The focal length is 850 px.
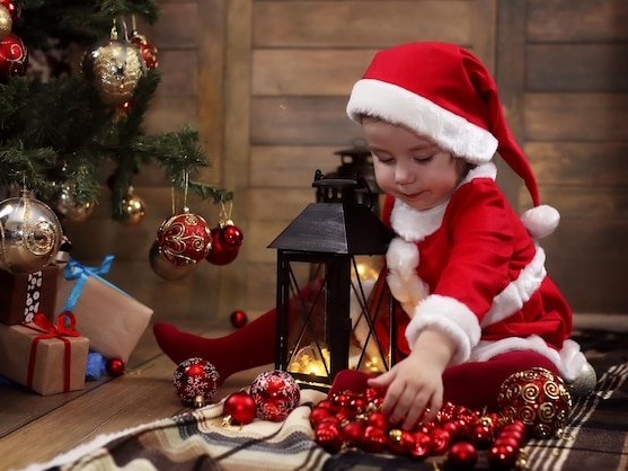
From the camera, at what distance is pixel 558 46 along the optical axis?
245 centimetres

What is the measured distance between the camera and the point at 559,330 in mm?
1466

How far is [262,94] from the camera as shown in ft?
8.30

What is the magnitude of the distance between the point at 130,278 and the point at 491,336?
1.47 m

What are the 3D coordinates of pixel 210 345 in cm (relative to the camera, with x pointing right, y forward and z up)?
(-19, 157, -20)

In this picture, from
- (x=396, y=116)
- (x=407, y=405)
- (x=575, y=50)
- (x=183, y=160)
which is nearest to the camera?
(x=407, y=405)

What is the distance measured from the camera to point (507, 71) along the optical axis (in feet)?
8.06

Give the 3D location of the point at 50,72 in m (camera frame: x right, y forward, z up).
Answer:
(-0.73, 2.34, 0.45)

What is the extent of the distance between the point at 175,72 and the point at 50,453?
1593 millimetres

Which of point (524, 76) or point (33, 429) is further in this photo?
point (524, 76)

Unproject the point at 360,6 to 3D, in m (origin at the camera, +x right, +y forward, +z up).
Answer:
(0.13, 2.48, 0.67)

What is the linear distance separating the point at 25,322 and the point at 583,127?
1.64 meters

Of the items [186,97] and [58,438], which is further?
[186,97]

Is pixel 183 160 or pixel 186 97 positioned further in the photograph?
pixel 186 97

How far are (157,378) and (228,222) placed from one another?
0.41 metres

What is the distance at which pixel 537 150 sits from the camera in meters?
2.47

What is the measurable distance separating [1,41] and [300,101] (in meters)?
1.09

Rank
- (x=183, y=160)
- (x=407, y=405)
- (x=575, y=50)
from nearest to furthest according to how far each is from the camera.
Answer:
(x=407, y=405)
(x=183, y=160)
(x=575, y=50)

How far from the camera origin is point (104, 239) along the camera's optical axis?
2566 mm

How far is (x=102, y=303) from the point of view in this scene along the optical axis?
1.75 metres

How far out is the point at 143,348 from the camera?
201 cm

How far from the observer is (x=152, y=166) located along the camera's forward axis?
2535 mm

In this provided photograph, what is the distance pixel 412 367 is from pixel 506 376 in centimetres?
25
